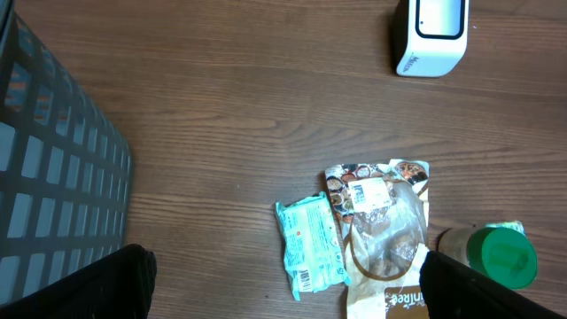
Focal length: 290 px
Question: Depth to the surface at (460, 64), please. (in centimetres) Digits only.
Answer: 47.6

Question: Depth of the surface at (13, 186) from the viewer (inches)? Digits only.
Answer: 6.5

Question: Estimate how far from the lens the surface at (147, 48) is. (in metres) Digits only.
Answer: 0.440

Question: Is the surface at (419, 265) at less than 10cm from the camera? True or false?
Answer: false

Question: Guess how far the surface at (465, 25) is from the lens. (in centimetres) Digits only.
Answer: 40.8

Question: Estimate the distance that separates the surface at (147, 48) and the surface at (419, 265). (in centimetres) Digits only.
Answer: 49.1

